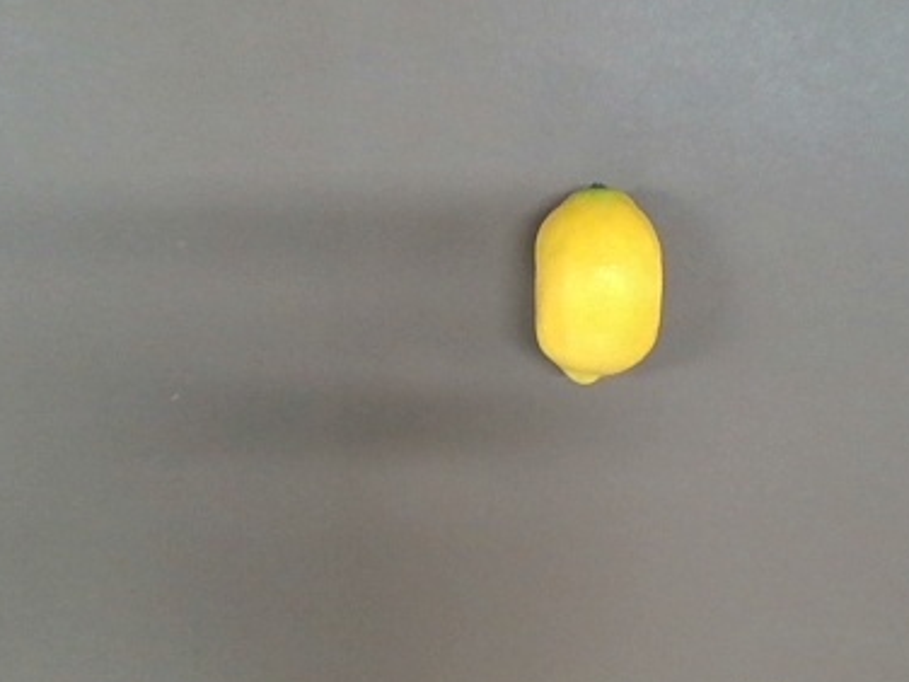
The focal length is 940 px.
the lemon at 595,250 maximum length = 8.7 cm
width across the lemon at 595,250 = 5.5 cm
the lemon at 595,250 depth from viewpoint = 39.9 cm
